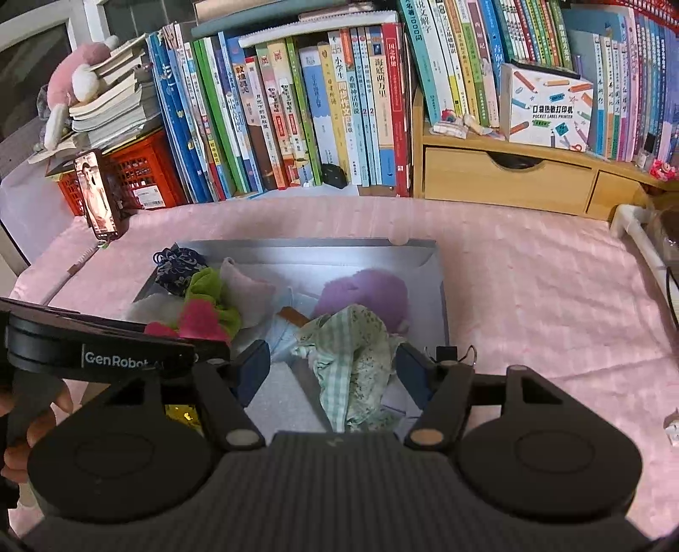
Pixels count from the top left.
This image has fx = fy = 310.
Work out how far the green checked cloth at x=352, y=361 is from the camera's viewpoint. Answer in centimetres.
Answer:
18.1 cm
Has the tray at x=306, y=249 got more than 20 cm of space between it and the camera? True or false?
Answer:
True
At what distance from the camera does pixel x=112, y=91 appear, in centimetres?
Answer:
33.1 cm
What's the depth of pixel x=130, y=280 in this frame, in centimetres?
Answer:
36.4 cm
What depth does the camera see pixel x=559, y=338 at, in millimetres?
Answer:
228 mm
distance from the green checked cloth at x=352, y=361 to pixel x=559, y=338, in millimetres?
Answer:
198 mm
